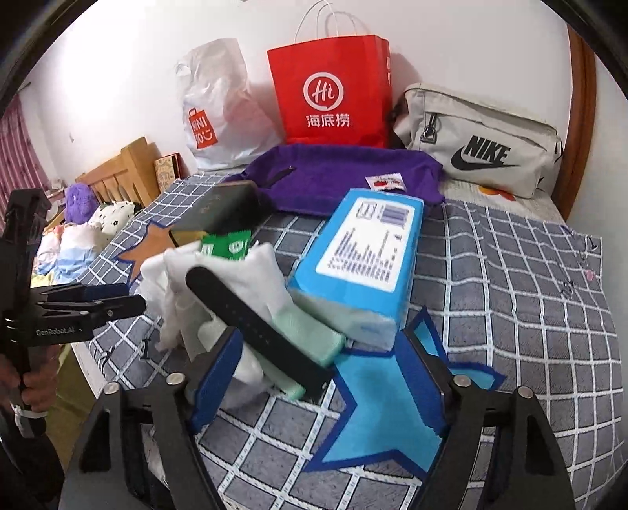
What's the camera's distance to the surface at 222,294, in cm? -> 15.9 cm
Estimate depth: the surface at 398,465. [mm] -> 120 mm
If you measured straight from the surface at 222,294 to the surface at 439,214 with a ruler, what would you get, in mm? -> 307 mm
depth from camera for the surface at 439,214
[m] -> 0.318 m
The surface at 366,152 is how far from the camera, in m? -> 0.433 m
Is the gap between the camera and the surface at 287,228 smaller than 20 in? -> yes
